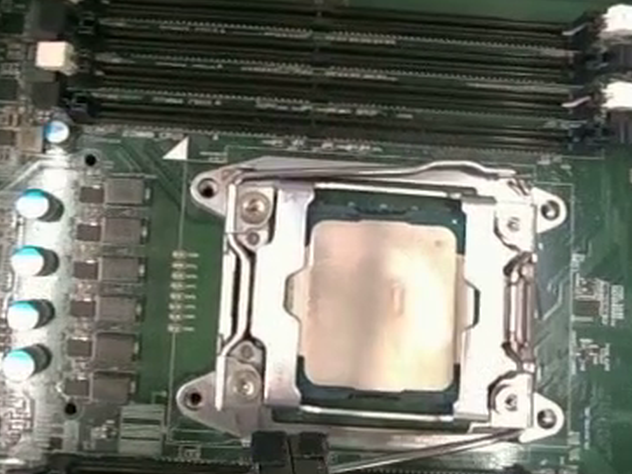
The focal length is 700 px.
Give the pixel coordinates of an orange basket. can't see any orange basket
Point to a thin metal lever rod. (440, 450)
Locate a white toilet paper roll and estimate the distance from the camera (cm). no white toilet paper roll in this image
